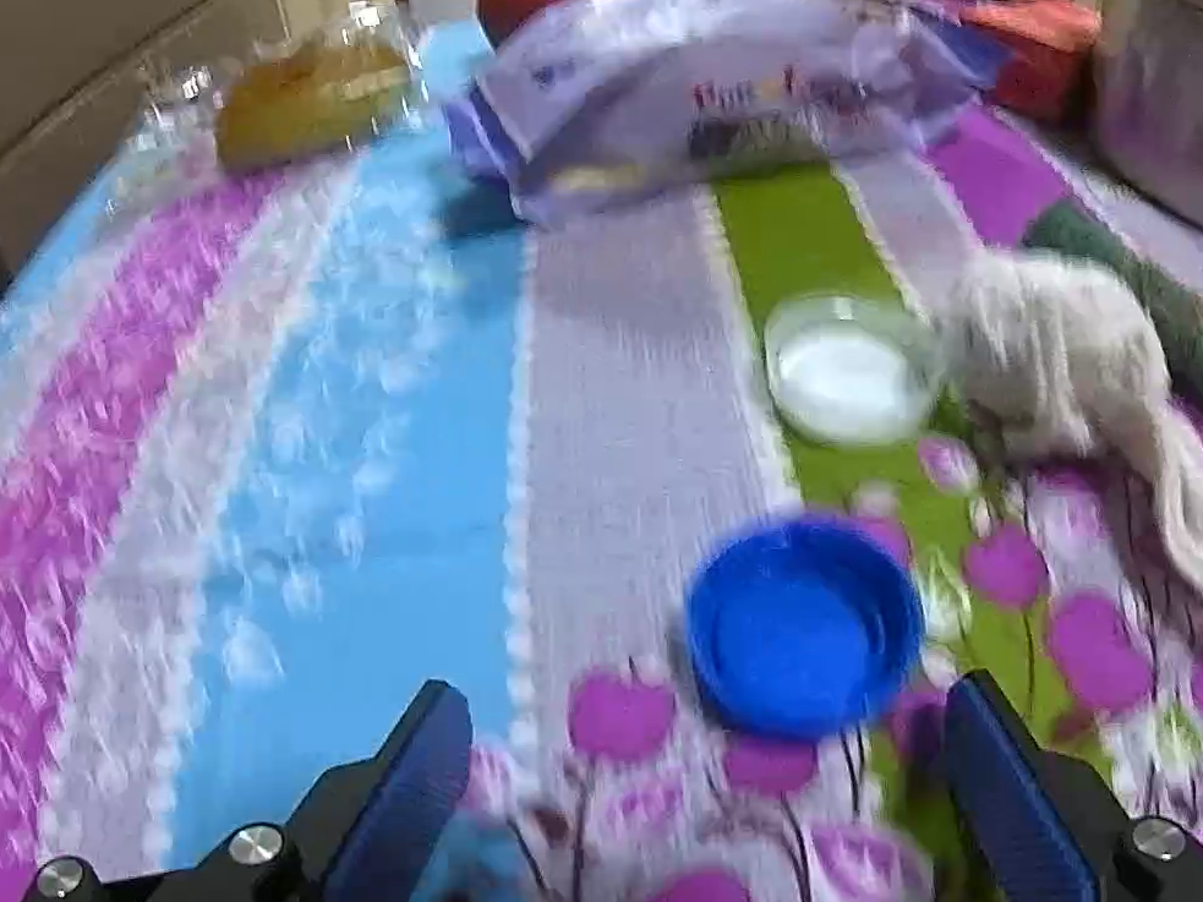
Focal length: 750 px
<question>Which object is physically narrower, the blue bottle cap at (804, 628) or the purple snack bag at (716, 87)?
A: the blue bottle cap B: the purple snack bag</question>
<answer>A</answer>
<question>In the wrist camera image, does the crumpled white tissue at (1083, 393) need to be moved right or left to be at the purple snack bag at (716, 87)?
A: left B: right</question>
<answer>A</answer>
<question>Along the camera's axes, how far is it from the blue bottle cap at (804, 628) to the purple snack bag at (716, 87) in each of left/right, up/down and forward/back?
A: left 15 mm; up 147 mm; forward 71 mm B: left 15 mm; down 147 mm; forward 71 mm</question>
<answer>A</answer>
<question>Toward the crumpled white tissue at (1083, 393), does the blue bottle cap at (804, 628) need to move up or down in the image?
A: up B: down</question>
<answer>A</answer>
